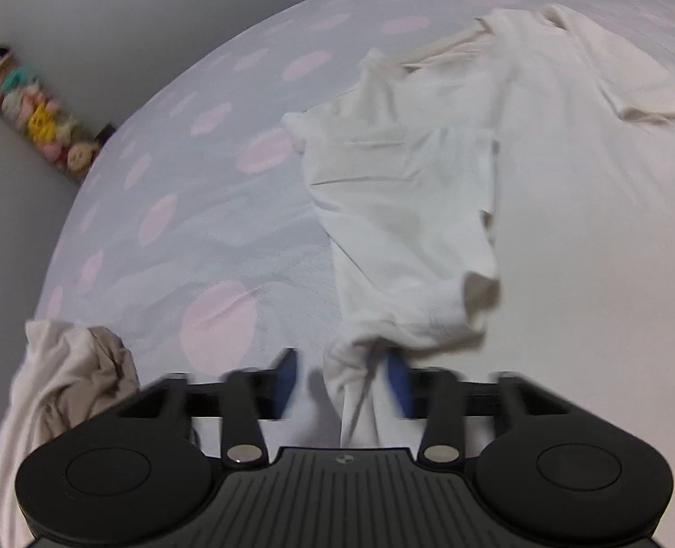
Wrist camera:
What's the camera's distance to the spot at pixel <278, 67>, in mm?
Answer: 415 mm
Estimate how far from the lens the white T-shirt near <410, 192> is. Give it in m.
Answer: 0.190 m
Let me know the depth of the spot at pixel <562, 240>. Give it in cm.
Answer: 14.8 cm
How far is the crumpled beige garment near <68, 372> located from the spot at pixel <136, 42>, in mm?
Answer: 1826 mm
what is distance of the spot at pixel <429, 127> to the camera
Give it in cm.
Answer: 21.5 cm
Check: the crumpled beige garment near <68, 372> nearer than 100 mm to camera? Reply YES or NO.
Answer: NO
